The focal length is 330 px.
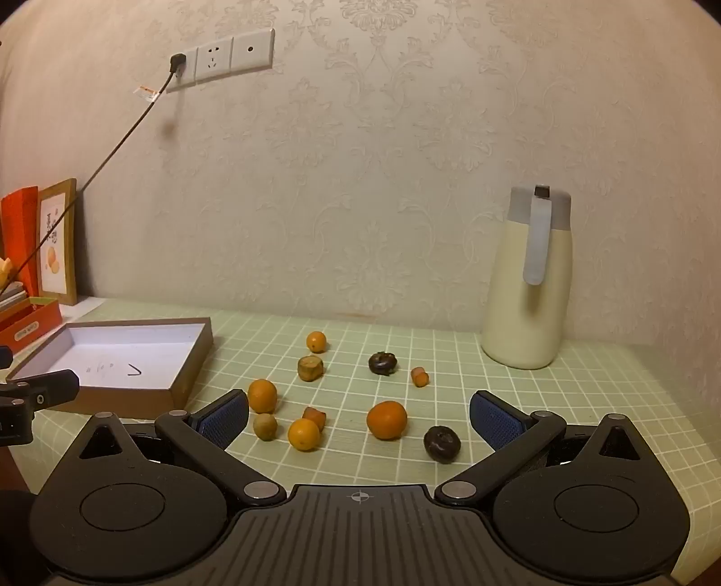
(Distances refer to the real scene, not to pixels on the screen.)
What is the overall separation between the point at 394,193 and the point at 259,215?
0.837ft

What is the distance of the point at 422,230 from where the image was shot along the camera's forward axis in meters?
0.565

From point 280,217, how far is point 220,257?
161 mm

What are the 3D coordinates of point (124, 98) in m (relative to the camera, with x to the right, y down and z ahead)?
(-0.570, -0.513, 0.535)

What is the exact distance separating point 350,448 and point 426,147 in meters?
0.470

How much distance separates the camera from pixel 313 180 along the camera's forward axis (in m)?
0.563

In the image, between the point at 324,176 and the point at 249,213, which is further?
the point at 249,213

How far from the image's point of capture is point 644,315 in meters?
0.527

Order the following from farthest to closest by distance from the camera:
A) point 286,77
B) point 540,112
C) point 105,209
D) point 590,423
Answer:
point 105,209 → point 286,77 → point 540,112 → point 590,423

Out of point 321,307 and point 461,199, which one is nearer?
point 461,199

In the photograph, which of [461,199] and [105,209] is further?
[105,209]

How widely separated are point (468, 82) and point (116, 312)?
85.4cm

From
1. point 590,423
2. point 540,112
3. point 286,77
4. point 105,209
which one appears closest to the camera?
point 590,423

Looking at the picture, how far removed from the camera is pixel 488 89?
1.479ft

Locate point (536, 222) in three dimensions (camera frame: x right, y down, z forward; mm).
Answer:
(219, -111, 369)

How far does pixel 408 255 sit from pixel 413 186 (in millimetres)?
121

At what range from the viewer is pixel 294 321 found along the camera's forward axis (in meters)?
0.614

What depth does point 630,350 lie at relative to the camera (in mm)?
512

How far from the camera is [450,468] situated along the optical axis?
0.302 meters

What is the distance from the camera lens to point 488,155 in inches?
19.54

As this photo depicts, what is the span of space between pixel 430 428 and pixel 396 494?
29.0 cm

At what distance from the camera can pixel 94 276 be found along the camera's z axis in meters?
0.729

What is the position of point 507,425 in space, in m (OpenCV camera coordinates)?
(0.048, 0.037, 0.099)
